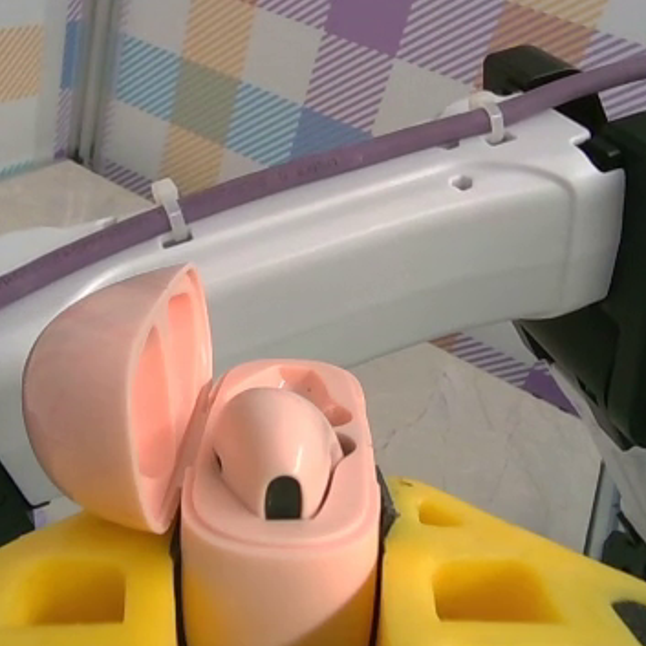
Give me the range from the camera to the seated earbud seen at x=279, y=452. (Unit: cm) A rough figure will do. 7cm
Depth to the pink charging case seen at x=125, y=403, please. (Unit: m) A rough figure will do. 0.06m
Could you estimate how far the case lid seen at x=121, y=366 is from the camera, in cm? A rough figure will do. 6cm
